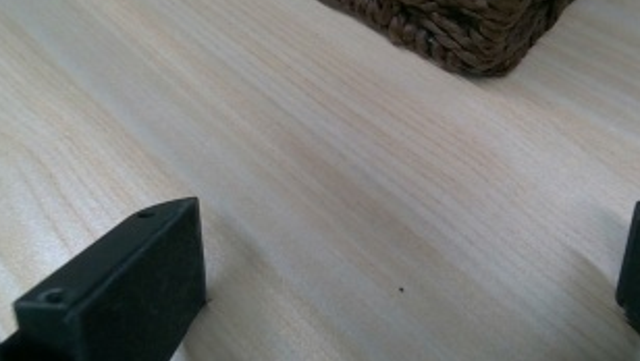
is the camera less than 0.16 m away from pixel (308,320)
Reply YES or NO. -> YES
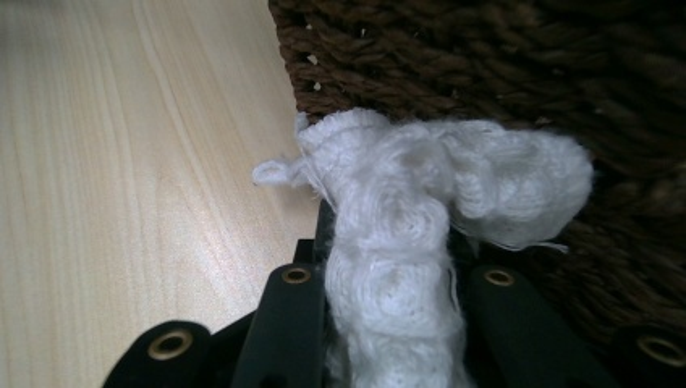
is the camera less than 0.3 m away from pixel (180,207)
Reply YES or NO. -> YES
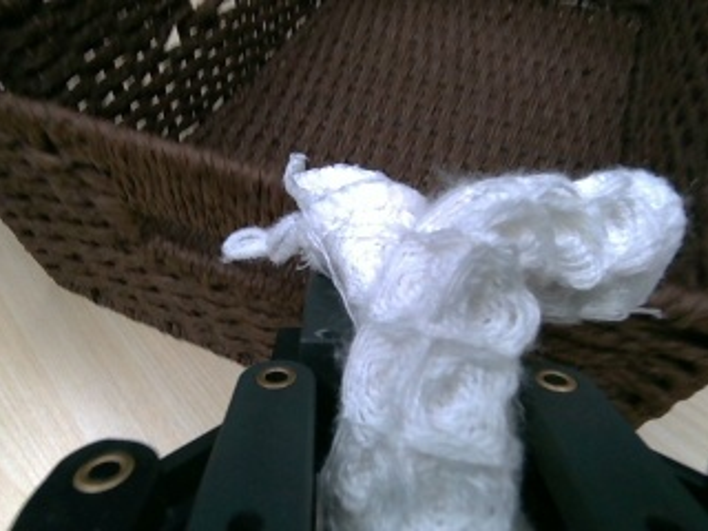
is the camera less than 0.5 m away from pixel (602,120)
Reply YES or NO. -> YES
